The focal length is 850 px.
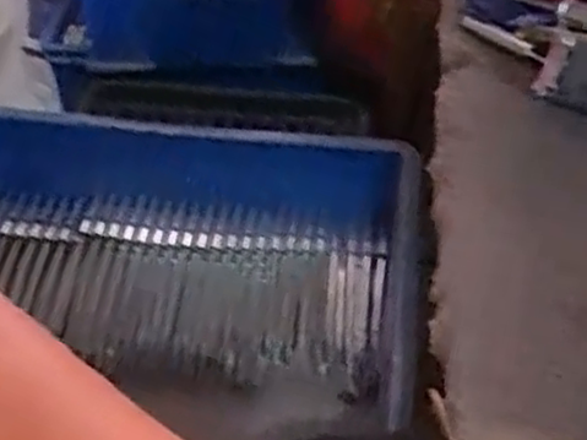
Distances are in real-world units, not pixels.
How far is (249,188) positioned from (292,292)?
3.72 inches

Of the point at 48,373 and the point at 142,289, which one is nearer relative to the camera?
the point at 48,373

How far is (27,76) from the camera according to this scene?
124.4 cm

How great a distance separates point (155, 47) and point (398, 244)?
45.0cm

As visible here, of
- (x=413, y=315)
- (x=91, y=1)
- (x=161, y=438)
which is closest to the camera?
(x=161, y=438)

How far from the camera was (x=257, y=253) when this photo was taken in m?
0.729

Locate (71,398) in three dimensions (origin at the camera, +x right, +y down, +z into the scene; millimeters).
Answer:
(-80, 64, 333)

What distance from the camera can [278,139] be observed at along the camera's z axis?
28.02 inches

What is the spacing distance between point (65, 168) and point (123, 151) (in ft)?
0.176

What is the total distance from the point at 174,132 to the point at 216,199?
0.220 ft

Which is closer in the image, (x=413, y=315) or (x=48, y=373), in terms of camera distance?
(x=48, y=373)

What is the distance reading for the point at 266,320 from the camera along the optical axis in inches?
28.53

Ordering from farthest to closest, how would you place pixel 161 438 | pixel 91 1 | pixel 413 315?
pixel 91 1, pixel 413 315, pixel 161 438

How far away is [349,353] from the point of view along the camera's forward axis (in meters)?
0.710

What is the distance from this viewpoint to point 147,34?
0.998 meters

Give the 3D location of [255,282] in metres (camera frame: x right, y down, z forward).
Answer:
(-0.030, 0.050, 0.725)

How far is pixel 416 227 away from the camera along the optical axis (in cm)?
70.0

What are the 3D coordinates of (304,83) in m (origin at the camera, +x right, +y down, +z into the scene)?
(0.013, -0.164, 1.011)

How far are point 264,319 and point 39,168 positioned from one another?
0.231 metres

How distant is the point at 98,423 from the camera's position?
1.073ft

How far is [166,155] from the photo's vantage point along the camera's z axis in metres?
0.740

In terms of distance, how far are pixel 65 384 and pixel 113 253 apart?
41.1 cm
